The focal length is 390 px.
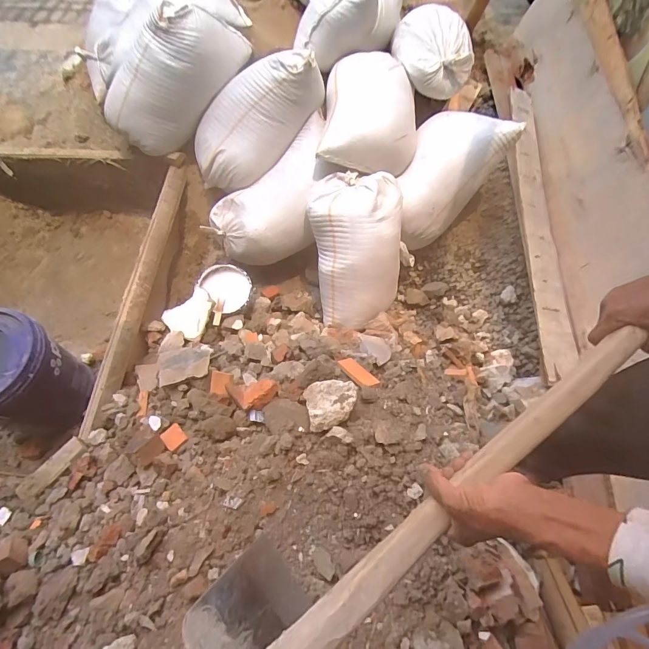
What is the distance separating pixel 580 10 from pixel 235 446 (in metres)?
1.98

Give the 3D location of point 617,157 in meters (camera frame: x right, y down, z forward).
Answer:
(0.889, -0.507, 1.170)

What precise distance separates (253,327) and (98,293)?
2.306 feet

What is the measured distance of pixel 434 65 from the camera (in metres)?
1.28

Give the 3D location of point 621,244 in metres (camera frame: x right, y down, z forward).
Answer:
(0.863, -0.232, 1.120)

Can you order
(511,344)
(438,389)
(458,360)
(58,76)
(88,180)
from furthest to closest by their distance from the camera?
(58,76) → (88,180) → (511,344) → (458,360) → (438,389)

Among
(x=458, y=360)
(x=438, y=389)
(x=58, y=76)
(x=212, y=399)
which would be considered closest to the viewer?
(x=212, y=399)

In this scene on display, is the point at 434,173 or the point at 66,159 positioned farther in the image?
the point at 66,159

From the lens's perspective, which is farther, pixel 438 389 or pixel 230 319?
pixel 230 319

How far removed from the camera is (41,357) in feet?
3.36

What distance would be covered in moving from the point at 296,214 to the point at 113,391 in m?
0.75

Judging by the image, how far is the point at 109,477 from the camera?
0.84 meters

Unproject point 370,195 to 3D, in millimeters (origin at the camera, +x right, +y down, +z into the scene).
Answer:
(135, -380, 1136)

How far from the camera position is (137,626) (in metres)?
0.65

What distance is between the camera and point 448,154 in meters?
1.26

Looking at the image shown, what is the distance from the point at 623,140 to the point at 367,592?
1.42 metres

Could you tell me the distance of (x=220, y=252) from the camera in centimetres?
141.8

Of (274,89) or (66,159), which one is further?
(66,159)

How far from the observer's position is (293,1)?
1.33 metres

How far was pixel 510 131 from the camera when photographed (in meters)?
1.24

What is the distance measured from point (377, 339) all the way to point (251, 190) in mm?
663

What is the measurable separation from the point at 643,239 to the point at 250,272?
120.9 centimetres

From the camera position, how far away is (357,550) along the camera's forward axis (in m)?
0.73
